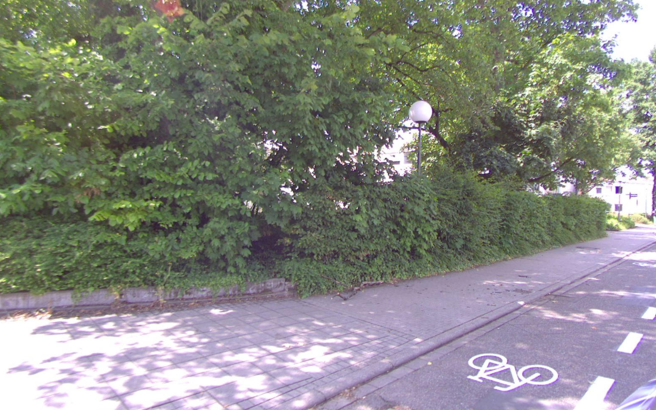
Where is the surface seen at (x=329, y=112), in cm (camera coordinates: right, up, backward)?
(2, 157, -738)

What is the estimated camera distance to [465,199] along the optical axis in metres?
10.4

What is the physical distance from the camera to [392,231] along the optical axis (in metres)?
8.69

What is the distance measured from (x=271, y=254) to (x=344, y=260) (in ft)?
4.29

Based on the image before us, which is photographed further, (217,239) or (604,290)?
(604,290)

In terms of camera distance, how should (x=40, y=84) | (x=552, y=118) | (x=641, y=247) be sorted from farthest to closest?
1. (x=641, y=247)
2. (x=552, y=118)
3. (x=40, y=84)

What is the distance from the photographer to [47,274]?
4.92m

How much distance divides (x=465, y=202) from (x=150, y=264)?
7.48 metres

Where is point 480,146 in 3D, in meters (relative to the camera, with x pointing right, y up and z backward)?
(5.46, 2.02, -15.65)

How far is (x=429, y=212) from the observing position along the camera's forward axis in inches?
348

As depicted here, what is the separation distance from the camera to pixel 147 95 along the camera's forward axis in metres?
5.06

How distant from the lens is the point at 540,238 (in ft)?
49.8

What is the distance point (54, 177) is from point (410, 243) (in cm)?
634

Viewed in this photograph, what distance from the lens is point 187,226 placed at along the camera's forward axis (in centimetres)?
587

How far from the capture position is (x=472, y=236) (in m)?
10.6

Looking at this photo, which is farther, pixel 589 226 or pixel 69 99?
pixel 589 226

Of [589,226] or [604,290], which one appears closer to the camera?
[604,290]

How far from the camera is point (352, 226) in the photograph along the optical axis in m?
7.35

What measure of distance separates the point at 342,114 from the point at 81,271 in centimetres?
447

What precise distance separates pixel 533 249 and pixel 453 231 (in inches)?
205

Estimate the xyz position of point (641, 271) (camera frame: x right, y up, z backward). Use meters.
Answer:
(7.69, -1.57, -10.99)

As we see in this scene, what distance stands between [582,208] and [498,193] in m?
9.41

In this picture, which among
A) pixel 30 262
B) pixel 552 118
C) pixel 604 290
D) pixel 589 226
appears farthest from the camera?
pixel 589 226
